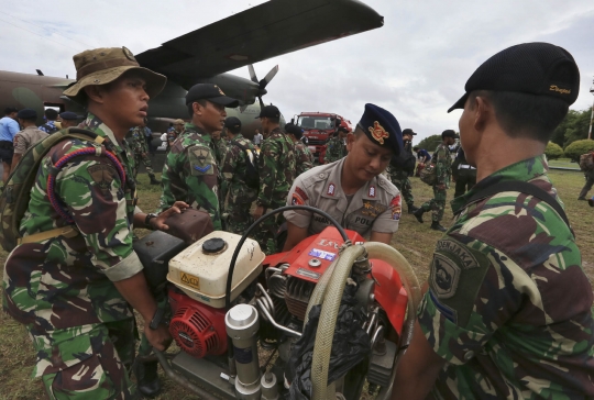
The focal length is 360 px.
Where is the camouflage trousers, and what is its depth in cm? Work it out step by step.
Pixel: (270, 231)
Edge pixels: (265, 253), (277, 202)
Apparent size = √((277 - 265)² + (253 - 202)²) = 52 px
Actual size ≈ 39.1 cm
Depth = focal length × actual size / apparent size = 360 × 39.1 / 52 = 270.7 cm
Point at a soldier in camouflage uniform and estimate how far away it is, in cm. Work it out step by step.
Pixel: (197, 154)
Edge pixels: (190, 206), (208, 84)
Apparent size = √((208 - 190)² + (206 - 84)²) = 123 px
Actual size ≈ 61.4 cm
Depth = focal length × actual size / apparent size = 360 × 61.4 / 123 = 179.7 cm
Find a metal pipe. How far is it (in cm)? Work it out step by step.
Pixel: (276, 323)
Edge pixels: (256, 302), (300, 336)
Apparent size = √((300 - 256)² + (336 - 302)²) = 56 px
Actual size ≈ 14.0 cm
Depth = focal length × actual size / apparent size = 360 × 14.0 / 56 = 90.0 cm
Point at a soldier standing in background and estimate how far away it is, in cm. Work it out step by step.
Pixel: (273, 175)
Edge pixels: (268, 254), (276, 108)
Apparent size = √((276 - 268)² + (254 - 108)²) = 146 px
Actual size ≈ 111.0 cm
Depth = focal length × actual size / apparent size = 360 × 111.0 / 146 = 273.7 cm
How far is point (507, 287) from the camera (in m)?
0.789
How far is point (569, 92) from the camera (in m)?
0.859
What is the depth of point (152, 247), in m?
1.094
